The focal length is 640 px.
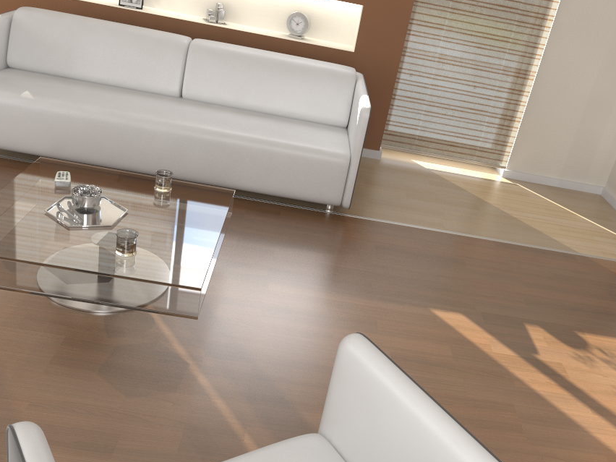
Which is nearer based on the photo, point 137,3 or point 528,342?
point 528,342

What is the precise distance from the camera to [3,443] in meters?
1.87

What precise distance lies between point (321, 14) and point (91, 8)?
5.16 feet

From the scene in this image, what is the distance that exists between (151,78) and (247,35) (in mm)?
833

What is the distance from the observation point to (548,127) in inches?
186

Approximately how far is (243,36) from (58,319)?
2640 millimetres

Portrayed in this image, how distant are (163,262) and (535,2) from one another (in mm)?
3342

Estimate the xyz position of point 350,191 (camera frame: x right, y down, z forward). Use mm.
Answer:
(238, -224, 3594)

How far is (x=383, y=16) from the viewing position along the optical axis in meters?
4.32

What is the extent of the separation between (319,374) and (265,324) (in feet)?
1.13

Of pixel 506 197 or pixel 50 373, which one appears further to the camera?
pixel 506 197

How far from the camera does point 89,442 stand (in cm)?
192

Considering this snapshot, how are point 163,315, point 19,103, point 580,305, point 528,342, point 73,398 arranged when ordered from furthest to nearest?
point 19,103, point 580,305, point 528,342, point 163,315, point 73,398

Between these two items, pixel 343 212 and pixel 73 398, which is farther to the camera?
pixel 343 212

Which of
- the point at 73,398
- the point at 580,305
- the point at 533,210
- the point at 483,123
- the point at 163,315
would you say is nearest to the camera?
the point at 73,398

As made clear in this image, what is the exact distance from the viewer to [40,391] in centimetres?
207

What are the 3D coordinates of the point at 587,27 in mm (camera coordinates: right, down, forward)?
(1951, -1423, 4404)

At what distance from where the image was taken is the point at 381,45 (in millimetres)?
4405

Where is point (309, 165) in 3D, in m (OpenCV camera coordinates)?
(0.01, -0.36, 3.53)

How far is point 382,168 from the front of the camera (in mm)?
4587

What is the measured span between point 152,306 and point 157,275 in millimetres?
111

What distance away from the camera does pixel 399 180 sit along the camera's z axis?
4.42m

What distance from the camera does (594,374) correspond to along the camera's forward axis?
8.80 ft
